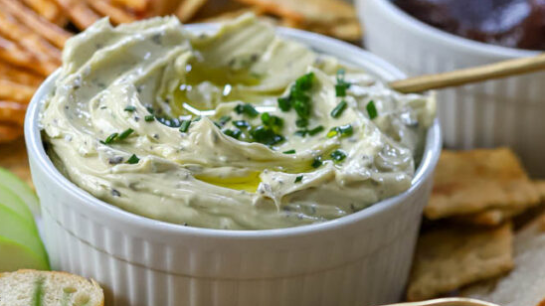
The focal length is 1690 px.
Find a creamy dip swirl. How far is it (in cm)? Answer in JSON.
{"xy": [228, 126], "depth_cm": 41.1}
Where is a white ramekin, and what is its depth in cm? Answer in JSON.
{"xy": [233, 260], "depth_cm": 39.0}
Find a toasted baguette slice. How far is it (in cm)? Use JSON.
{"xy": [20, 299], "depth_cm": 39.1}
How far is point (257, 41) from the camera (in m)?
0.45
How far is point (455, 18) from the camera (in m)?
0.48
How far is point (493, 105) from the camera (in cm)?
46.7
